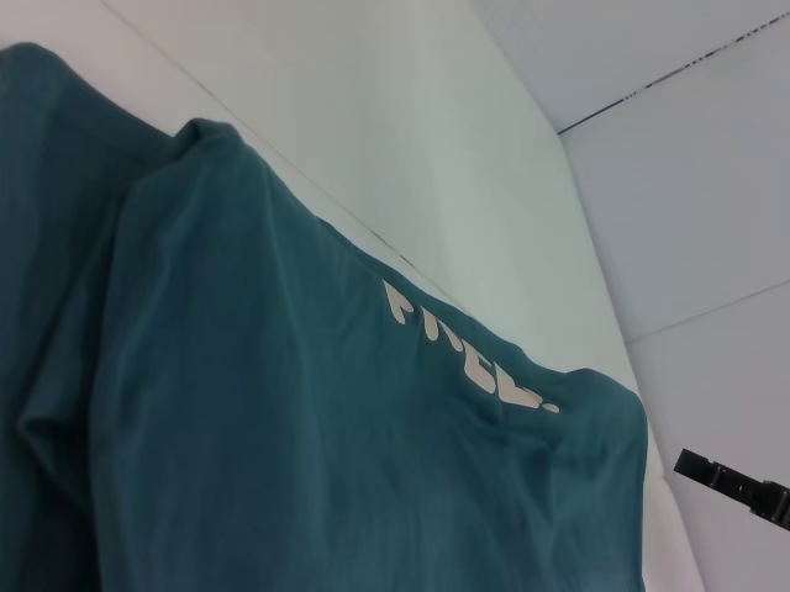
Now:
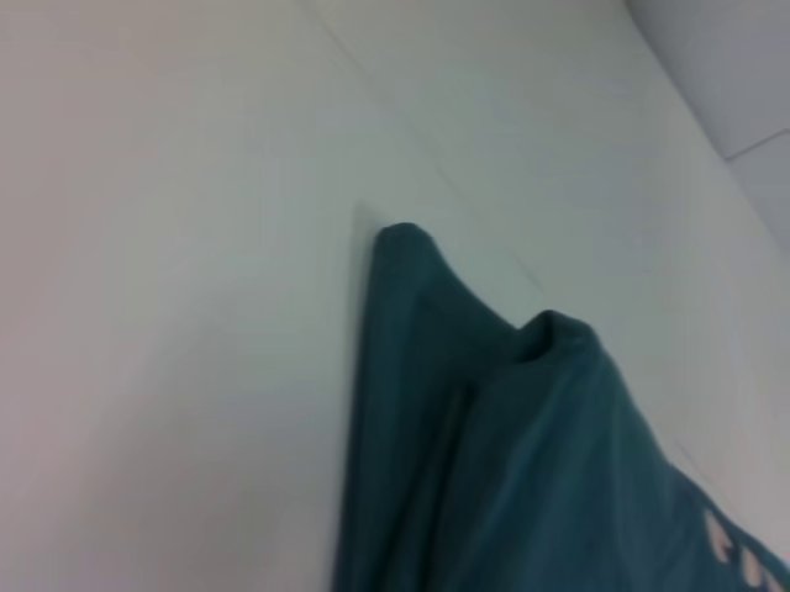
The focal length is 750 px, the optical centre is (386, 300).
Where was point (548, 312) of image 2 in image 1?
[195, 120]
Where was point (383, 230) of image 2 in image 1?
[1, 48]
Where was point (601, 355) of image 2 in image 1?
[241, 152]
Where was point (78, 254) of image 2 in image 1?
out of view
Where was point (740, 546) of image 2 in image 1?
[420, 310]
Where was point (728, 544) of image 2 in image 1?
[409, 309]
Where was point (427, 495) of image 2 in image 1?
[78, 299]
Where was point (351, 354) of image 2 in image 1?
out of view
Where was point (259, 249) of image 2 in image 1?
out of view
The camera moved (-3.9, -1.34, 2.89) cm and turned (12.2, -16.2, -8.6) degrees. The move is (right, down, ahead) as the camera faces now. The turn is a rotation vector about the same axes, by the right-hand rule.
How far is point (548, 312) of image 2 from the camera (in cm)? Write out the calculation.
In image 1: (195, 120)
Lens distortion: small
Corrected for the turn = (195, 120) rotated by (-12.2, 16.2, 8.6) degrees = (429, 277)
Parallax in x = 429 - 548 = -119 px
Pixels from centre = 429 - 386 = 43 px
Depth = (focal length · move right - pixels from centre · move ahead) / parallax = (750 · (-3.9) - 43 · 2.89) / (-119) = (-2925 - 124.27) / (-119) = -3049.27 / (-119) = 25.6 cm
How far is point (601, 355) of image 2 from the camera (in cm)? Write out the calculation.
In image 1: (241, 152)
Lens distortion: small
Corrected for the turn = (241, 152) rotated by (-12.2, 16.2, 8.6) degrees = (467, 311)
Parallax in x = 467 - 601 = -134 px
Pixels from centre = 467 - 386 = 81 px
Depth = (focal length · move right - pixels from centre · move ahead) / parallax = (750 · (-3.9) - 81 · 2.89) / (-134) = (-2925 - 234.09) / (-134) = -3159.09 / (-134) = 23.6 cm
